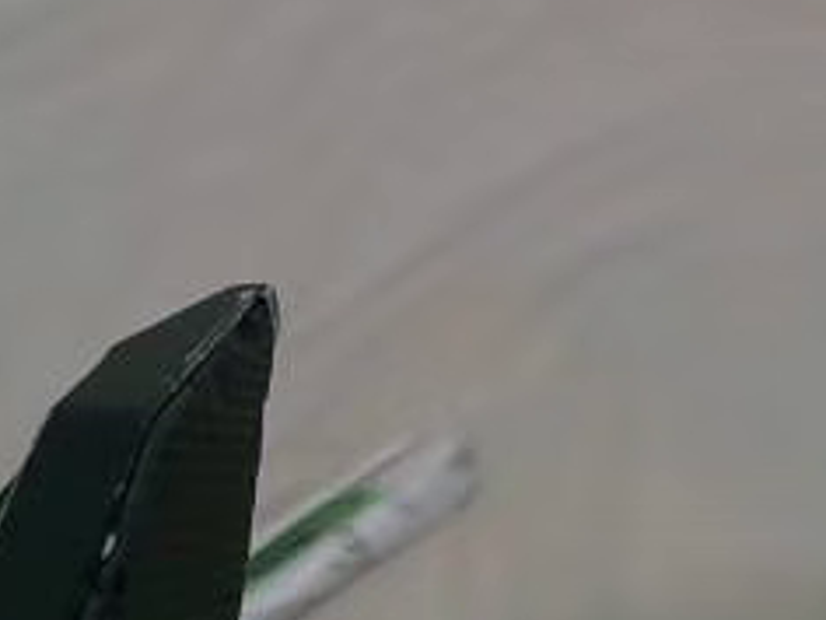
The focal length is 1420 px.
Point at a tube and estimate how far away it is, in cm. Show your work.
Pixel: (348, 534)
Endpoints: (316, 493), (367, 568)
Span in pixels = √((367 − 316)² + (568 − 493)²) = 91 px
Real span ≈ 2.7 cm
Depth = focal length × real span / span in pixels = 1420 × 2.7 / 91 = 42.1 cm
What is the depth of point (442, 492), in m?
0.42
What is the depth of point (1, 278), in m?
0.51
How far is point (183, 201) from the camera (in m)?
0.52
